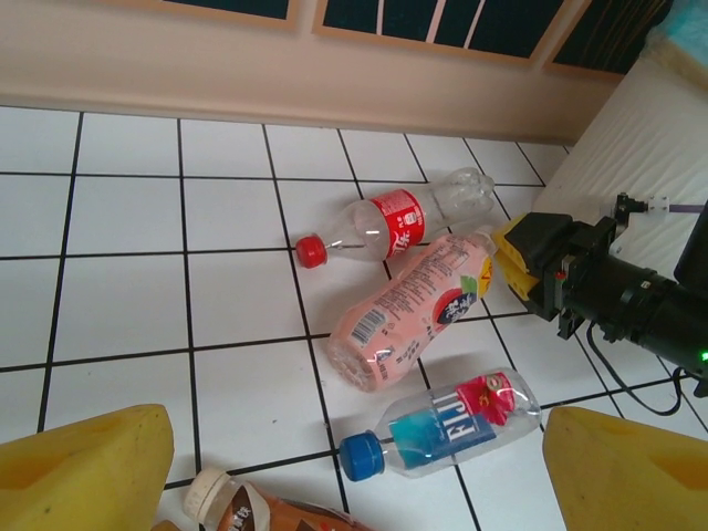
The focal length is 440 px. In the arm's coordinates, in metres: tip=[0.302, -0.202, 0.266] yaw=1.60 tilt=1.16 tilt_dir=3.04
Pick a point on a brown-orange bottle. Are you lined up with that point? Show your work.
Brown-orange bottle: at (254, 509)
Spot straight below the gripper: below the image
Offset right in the image ≈ 0.002 m
Offset up in the image ≈ 0.020 m
Image right, in the arm's axes = (cos(yaw), sin(yaw)) = (cos(1.60), sin(1.60)) = (-0.029, 1.000)
Image up, in the arm's axes = (-sin(yaw), cos(yaw)) = (-1.000, -0.029)
Move = offset right × image right + offset up × image up = 0.002 × (-0.029, 1.000) + 0.020 × (-1.000, -0.029) = (-0.020, 0.001) m
Goal = tip + move = (0.302, -0.202) + (-0.020, 0.001) = (0.282, -0.201) m
Distance to move = √((-0.020)² + 0.001²) = 0.02002 m
Lined up (within 0.02 m)? 0.02002 ≥ 0.02, so no
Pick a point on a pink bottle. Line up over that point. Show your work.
Pink bottle: at (408, 310)
Spot straight below the gripper: below the image
Offset right in the image ≈ 0.103 m
Offset up in the image ≈ 0.168 m
Image right, in the arm's axes = (cos(yaw), sin(yaw)) = (cos(1.60), sin(1.60)) = (-0.029, 1.000)
Image up, in the arm's axes = (-sin(yaw), cos(yaw)) = (-1.000, -0.029)
Move = offset right × image right + offset up × image up = 0.103 × (-0.029, 1.000) + 0.168 × (-1.000, -0.029) = (-0.171, 0.098) m
Goal = tip + move = (0.302, -0.202) + (-0.171, 0.098) = (0.131, -0.104) m
Distance to move = √((-0.171)² + 0.098²) = 0.197 m
Lined up before moving (within 0.02 m)? 0.197 ≥ 0.02, so no
